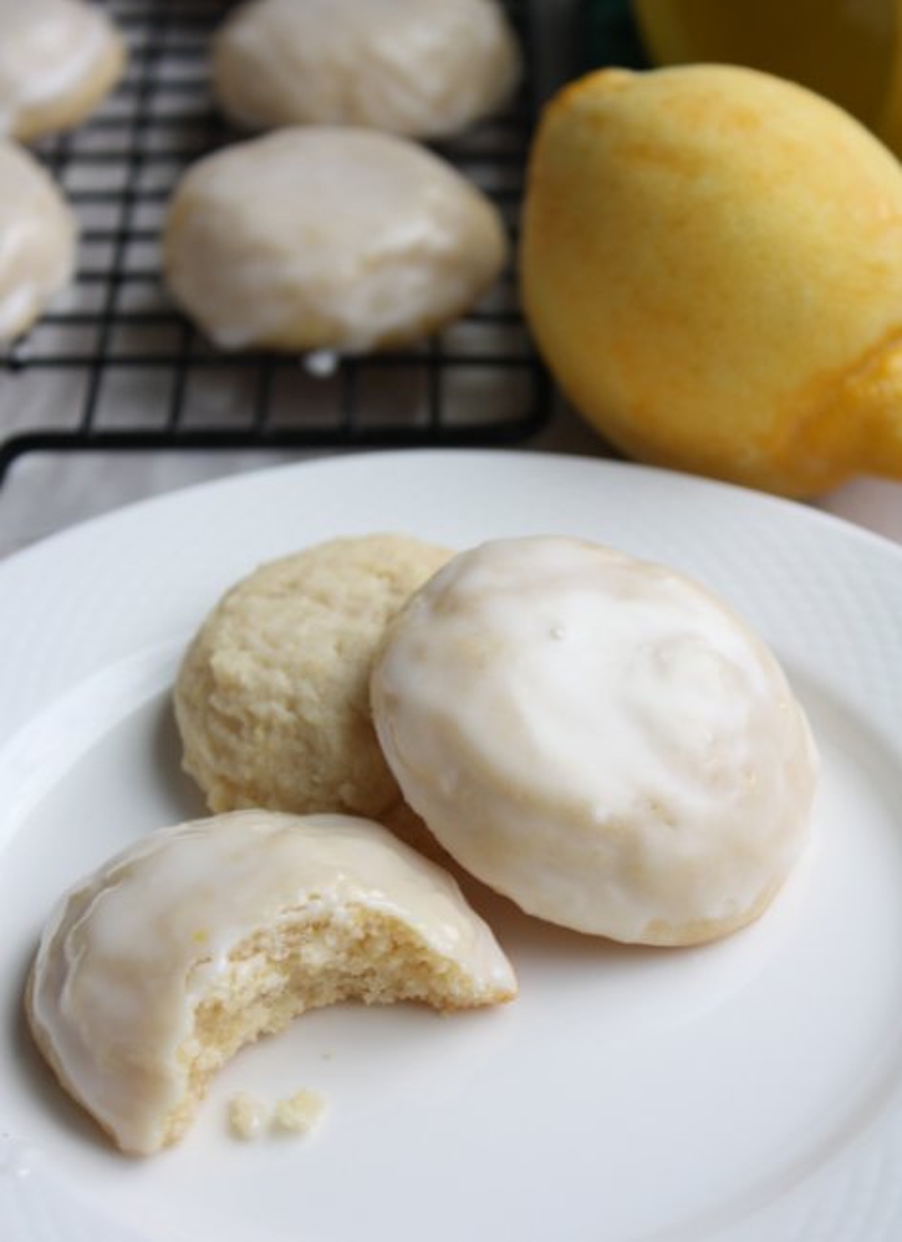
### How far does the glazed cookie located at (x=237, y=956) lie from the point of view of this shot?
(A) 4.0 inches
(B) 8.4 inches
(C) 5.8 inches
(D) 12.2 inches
D

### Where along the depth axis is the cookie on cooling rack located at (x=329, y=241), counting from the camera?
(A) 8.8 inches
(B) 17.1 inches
B

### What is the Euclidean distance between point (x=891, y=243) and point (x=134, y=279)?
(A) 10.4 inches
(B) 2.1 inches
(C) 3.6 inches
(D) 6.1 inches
D

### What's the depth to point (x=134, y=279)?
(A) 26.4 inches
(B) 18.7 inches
B

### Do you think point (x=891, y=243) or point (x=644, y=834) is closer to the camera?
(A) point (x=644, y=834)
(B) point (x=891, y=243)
A

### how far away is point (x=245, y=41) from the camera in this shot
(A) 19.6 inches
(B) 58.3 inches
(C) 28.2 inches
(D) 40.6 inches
A

